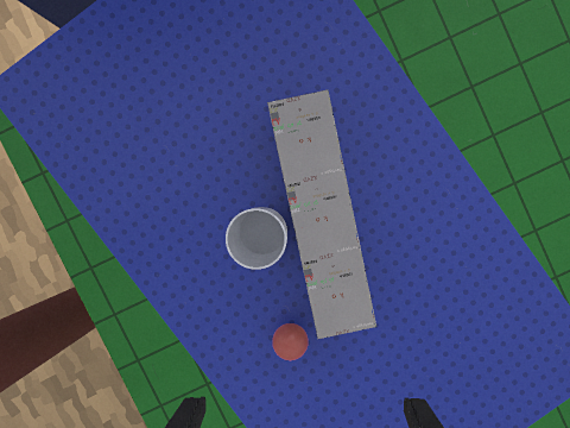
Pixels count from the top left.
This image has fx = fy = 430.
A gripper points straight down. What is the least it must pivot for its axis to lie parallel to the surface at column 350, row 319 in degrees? 90 degrees
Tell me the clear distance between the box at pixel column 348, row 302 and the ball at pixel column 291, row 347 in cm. 1.4 cm
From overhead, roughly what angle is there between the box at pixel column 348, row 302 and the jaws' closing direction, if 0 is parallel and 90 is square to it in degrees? 78 degrees
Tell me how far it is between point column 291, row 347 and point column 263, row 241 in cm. 11.9 cm
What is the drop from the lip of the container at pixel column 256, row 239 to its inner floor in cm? 7.3 cm
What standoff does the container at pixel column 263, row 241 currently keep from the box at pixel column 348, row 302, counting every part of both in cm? 0.8 cm
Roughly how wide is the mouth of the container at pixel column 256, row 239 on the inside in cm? 5.5 cm
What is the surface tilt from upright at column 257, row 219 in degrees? 89 degrees
